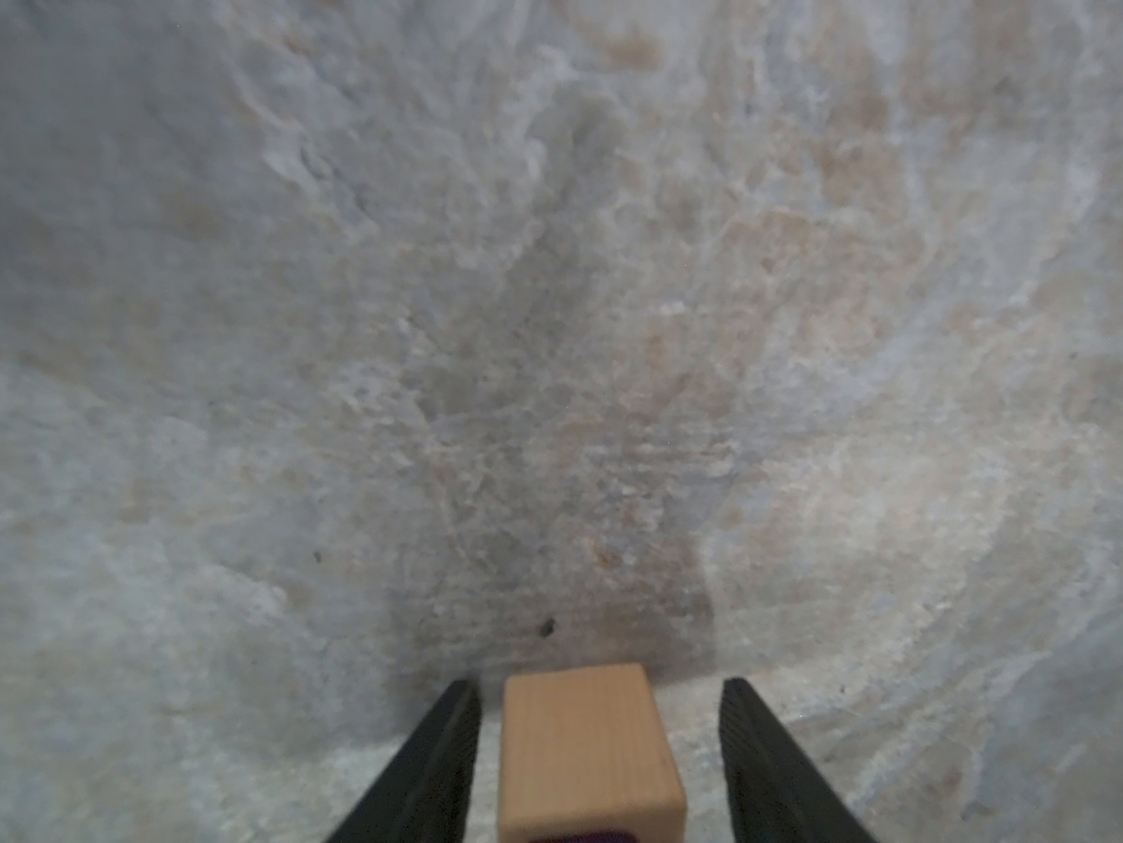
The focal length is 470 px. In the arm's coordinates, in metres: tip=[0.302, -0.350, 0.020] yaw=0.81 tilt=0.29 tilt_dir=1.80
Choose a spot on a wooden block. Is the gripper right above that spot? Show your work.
Wooden block: at (590, 777)
Where the gripper would land: (601, 697)
Gap right in the image ~ -0.005 m
Gap up in the image ~ 0.002 m
Image right, in the arm's axes = (cos(yaw), sin(yaw)) = (cos(0.81), sin(0.81)) = (0.689, 0.724)
Image up, in the arm's axes = (-sin(yaw), cos(yaw)) = (-0.724, 0.689)
Move = gap right * image right + gap up * image up = -0.005 * (0.689, 0.724) + 0.002 * (-0.724, 0.689) = (-0.005, -0.002) m
Target = tip + move = (0.302, -0.350) + (-0.005, -0.002) = (0.297, -0.352) m
Distance to move = sqrt((-0.005)**2 + (-0.002)**2) = 0.005 m
Lined up (within 0.02 m)? 0.005 < 0.02, so yes
